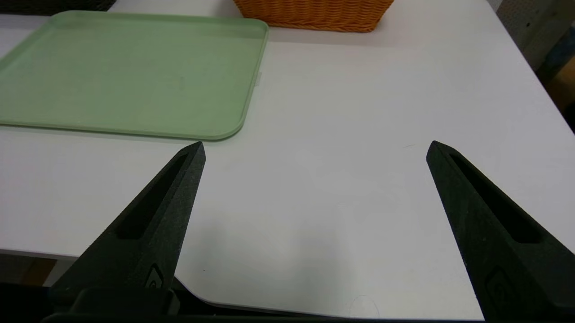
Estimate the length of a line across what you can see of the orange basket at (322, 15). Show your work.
True size ≈ 22.4 cm
Opposite edges: (243, 16), (381, 16)
Size in the image = 381 - 243 = 138 px
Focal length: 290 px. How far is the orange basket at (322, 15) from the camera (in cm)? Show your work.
Depth = focal length * true size / size in the image = 290 * 22.4 / 138 = 47.1 cm
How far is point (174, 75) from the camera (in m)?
0.412
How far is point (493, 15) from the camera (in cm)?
52.1
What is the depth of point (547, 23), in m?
0.797
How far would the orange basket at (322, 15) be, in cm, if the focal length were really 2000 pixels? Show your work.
Depth = focal length * true size / size in the image = 2000 * 22.4 / 138 = 324.6 cm
